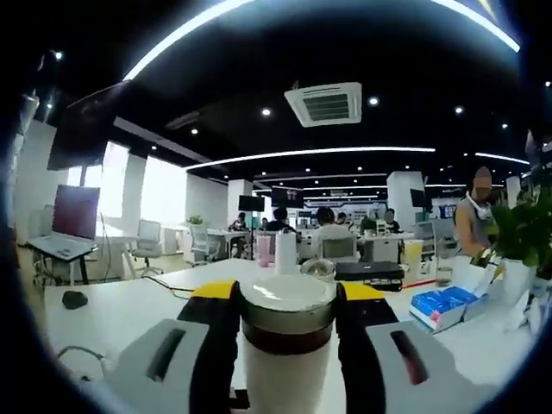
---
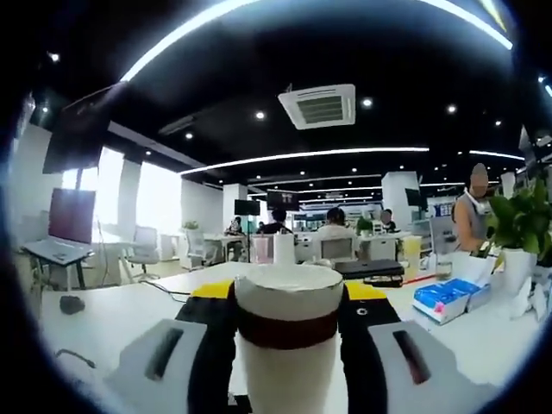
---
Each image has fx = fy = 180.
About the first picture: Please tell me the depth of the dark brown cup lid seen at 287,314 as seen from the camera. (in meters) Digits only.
0.08

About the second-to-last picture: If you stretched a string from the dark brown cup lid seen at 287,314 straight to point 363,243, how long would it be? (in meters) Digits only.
2.76

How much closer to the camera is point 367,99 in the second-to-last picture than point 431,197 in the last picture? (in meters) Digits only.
2.28

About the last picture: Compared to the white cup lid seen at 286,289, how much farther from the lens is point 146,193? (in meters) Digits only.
3.57

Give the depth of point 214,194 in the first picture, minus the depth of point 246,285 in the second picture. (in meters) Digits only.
5.57

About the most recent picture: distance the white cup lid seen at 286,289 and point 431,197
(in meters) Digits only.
6.66

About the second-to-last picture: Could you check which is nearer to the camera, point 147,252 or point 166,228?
point 147,252

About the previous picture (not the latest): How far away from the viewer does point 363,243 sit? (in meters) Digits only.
2.51

